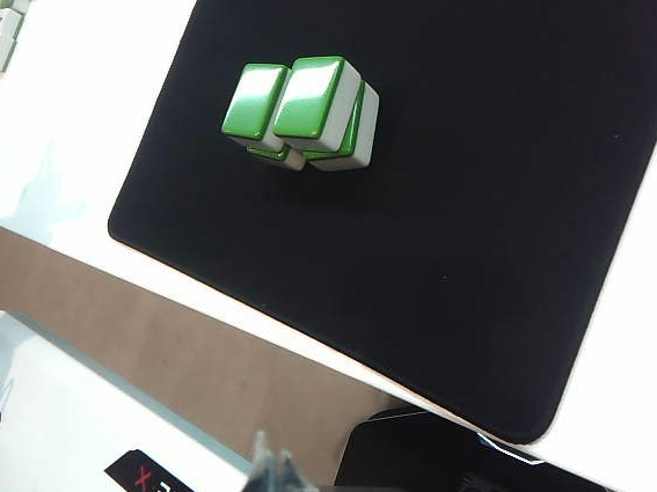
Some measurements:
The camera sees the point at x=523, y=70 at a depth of 25 cm.
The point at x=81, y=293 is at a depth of 163 cm.
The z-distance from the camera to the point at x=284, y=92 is 28 cm.
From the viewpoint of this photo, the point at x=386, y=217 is 28 cm away.
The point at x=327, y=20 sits 34 cm from the camera.
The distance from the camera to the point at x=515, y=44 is 26 cm.
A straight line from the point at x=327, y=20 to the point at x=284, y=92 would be 9 cm long.
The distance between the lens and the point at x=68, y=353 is 42 cm.
